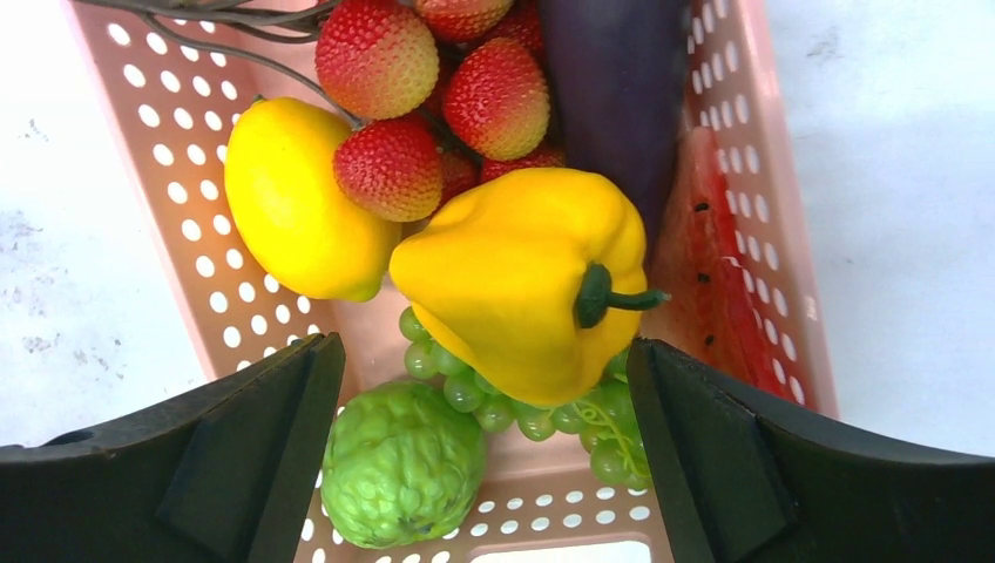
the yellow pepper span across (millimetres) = 79
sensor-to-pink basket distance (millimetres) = 205
